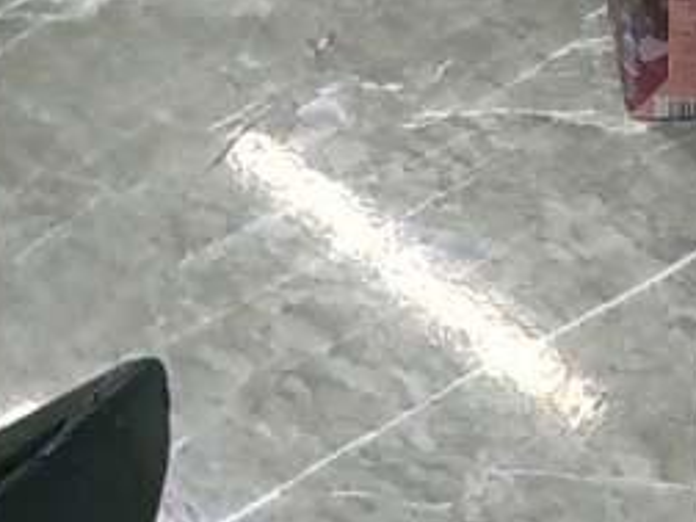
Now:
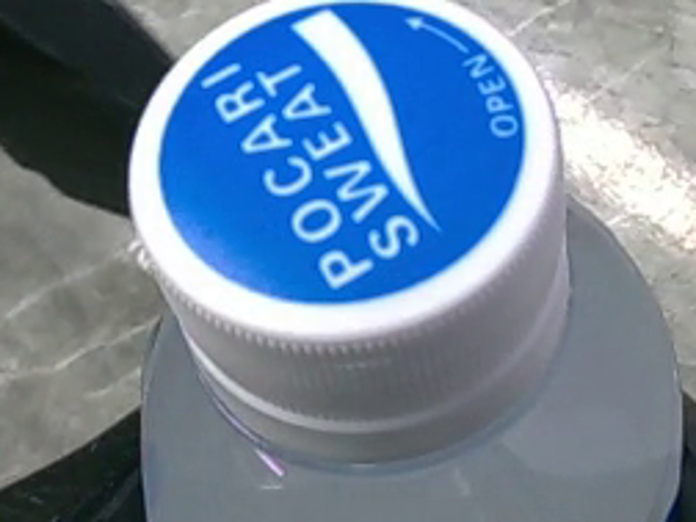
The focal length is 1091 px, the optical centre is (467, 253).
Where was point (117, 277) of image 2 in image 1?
hidden
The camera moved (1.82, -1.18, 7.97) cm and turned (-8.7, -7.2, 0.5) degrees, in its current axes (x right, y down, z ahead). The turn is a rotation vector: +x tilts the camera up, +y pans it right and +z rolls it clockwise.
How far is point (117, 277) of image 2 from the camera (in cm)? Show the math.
Match in image 1: hidden, so can't triangulate
Depth by eye ≈ 38.6 cm
